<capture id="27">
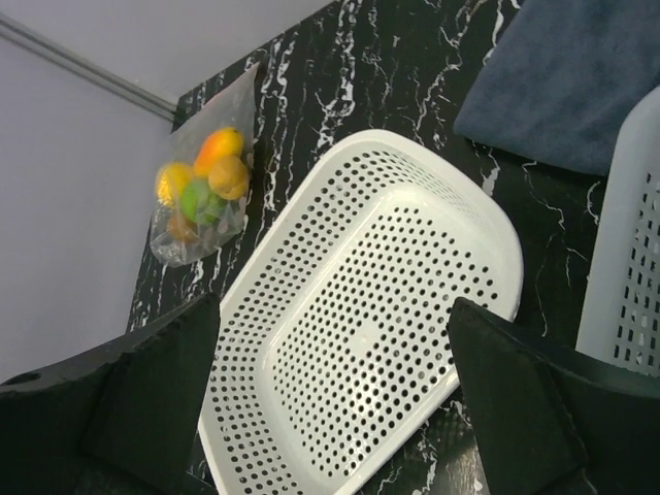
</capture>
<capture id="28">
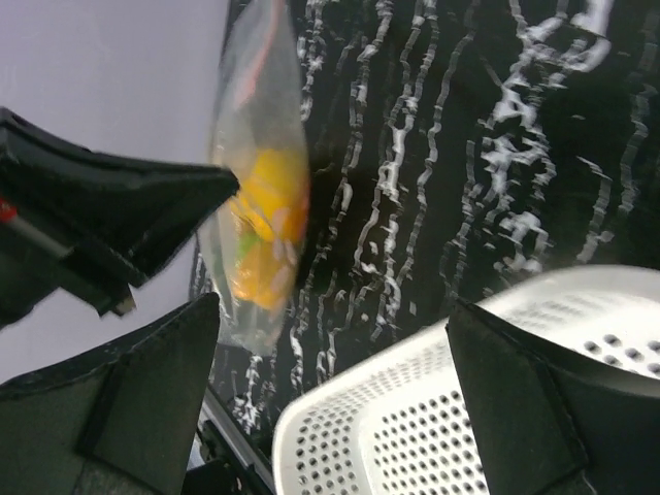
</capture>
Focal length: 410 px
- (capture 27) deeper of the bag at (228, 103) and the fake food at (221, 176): The bag
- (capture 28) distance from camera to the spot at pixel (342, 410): 36.5 centimetres
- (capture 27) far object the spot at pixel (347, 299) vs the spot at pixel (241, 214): The spot at pixel (241, 214)
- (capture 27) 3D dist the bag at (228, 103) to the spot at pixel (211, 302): 67.9 centimetres
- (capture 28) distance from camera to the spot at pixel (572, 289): 17.8 centimetres
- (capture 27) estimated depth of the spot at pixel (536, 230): 33.1 centimetres
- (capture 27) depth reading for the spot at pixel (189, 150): 79.1 centimetres
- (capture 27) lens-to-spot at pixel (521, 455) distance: 9.0 centimetres
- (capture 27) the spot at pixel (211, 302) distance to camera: 14.2 centimetres
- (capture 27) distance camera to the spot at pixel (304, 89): 59.9 centimetres
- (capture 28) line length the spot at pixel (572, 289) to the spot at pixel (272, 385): 41.3 centimetres
